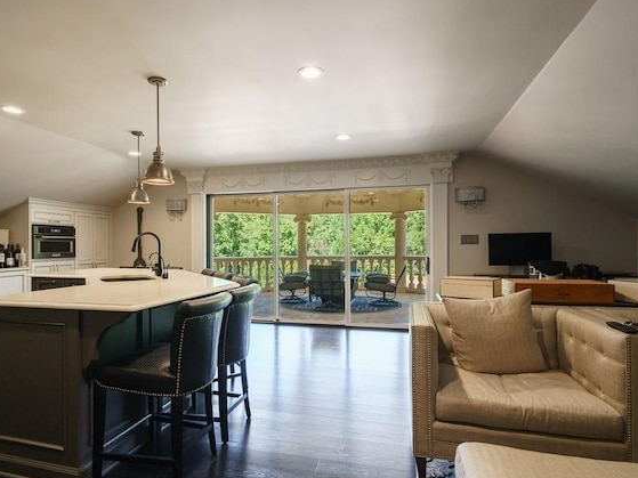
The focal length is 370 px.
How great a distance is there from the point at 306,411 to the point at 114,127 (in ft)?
10.6

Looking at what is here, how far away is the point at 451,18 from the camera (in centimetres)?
201

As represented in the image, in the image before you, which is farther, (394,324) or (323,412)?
(394,324)

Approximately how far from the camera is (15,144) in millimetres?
3771

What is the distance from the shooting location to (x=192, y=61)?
240 centimetres

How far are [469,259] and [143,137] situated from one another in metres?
4.26

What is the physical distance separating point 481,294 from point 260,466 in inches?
79.9

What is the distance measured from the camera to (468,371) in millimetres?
2152

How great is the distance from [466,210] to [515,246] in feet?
2.40

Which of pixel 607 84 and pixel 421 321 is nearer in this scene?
pixel 421 321

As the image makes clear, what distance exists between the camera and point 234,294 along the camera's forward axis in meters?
2.21

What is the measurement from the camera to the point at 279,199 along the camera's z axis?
579 cm

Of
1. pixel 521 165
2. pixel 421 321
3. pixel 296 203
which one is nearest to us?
pixel 421 321

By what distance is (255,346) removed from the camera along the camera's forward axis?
442 cm

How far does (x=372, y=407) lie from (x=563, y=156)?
307cm

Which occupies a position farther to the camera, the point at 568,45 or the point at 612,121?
the point at 612,121

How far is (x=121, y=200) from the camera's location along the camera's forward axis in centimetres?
616

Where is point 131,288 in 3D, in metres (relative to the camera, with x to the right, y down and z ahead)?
(-1.22, 0.32, 2.40)

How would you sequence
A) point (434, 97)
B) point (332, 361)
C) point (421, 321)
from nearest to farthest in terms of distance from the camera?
point (421, 321)
point (434, 97)
point (332, 361)

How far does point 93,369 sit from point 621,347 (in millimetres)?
2426

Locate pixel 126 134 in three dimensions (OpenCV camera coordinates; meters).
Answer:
(-2.07, -1.13, 3.93)

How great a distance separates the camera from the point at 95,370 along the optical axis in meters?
1.80

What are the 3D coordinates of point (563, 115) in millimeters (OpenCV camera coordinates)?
(1929, -977, 3055)
